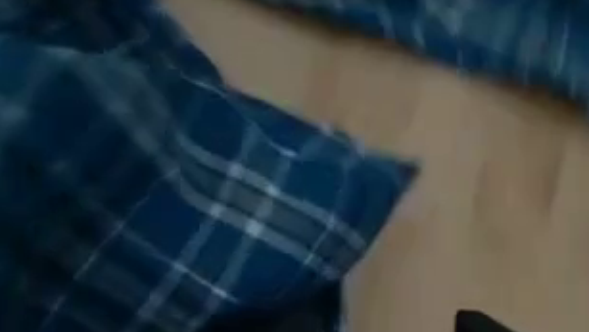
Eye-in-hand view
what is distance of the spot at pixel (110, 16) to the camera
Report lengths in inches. 13 inches
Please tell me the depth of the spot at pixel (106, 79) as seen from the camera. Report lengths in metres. 0.24 metres
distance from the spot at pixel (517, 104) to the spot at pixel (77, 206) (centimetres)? 24 centimetres
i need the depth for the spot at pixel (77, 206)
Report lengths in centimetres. 24 centimetres
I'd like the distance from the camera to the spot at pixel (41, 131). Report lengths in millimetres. 233 millimetres
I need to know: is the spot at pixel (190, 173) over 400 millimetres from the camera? no
